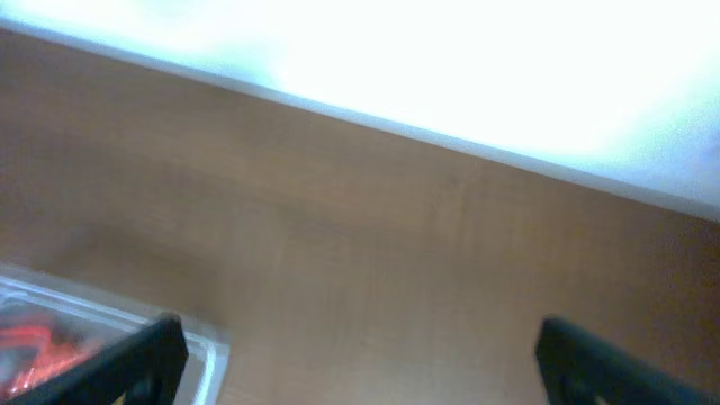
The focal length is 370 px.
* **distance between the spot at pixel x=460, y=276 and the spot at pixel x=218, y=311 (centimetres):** 30.0
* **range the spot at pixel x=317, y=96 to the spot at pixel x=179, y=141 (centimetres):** 20.3
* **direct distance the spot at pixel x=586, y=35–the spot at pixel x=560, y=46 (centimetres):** 2.3
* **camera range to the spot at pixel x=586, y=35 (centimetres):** 33.0
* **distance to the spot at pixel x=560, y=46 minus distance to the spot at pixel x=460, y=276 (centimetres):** -11.6
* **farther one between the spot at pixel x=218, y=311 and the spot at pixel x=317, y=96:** spot at pixel x=317, y=96
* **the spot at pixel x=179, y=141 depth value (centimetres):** 50.3
